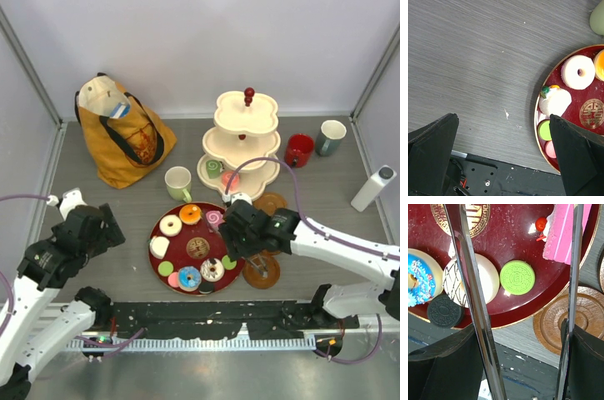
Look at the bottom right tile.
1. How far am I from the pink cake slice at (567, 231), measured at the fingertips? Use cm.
It measures 10.0 cm.
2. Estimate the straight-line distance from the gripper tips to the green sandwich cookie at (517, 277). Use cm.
About 8.7 cm from the green sandwich cookie at (517, 277).
